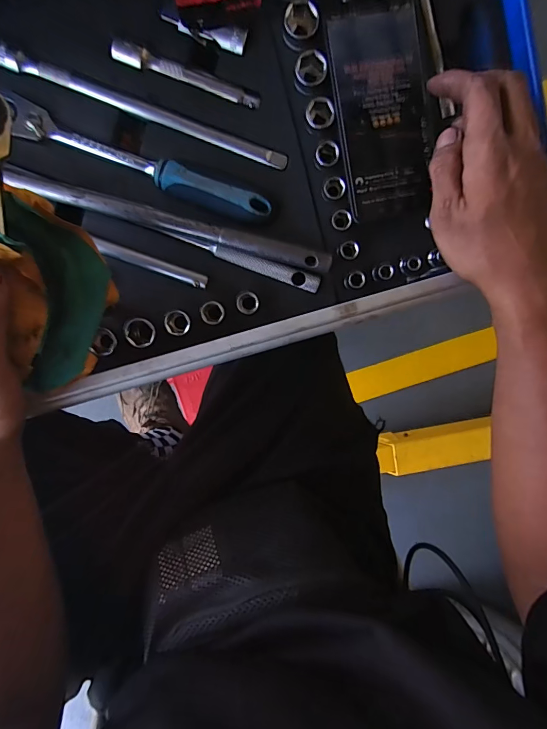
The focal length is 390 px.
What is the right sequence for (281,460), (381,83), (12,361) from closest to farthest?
(12,361) → (381,83) → (281,460)

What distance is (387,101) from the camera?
0.33 meters

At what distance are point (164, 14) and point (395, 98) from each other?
0.667ft

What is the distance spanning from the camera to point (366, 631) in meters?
0.26

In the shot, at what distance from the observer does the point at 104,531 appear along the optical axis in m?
0.39

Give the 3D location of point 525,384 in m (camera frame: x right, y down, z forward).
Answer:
(0.191, 0.016, 0.298)

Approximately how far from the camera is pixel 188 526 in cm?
38.4

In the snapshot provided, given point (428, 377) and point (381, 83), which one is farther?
point (428, 377)

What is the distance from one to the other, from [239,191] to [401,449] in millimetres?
1015

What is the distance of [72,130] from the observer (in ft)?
1.10

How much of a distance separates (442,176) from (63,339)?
308 millimetres

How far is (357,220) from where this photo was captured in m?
0.34

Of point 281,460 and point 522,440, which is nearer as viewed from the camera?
point 522,440

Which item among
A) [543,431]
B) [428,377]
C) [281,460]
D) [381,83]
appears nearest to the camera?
[543,431]

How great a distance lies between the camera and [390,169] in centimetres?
33.3

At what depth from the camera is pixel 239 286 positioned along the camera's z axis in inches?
13.69

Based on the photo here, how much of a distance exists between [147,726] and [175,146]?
0.43 metres

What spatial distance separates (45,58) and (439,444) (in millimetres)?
1138

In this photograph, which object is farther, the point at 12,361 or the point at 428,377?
the point at 428,377

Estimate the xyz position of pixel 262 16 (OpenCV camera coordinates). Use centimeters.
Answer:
(-0.9, -28.3, 32.7)

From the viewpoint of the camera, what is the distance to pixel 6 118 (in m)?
0.25

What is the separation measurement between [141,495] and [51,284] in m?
0.24

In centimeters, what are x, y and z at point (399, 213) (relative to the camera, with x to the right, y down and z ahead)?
(10.9, -13.0, 34.2)
